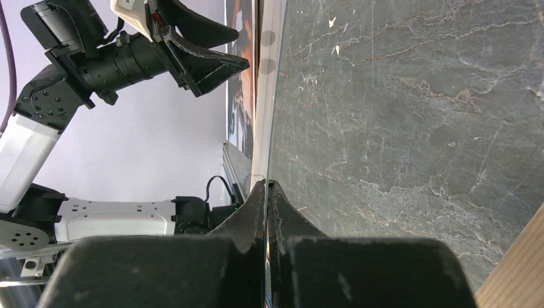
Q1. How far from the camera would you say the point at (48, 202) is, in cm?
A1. 48.3

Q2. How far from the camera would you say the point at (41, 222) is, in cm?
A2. 45.5

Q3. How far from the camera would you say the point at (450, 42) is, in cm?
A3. 12.8

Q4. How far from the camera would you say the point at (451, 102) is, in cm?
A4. 13.0

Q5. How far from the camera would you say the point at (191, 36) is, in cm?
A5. 39.8

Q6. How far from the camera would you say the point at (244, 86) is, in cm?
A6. 52.3

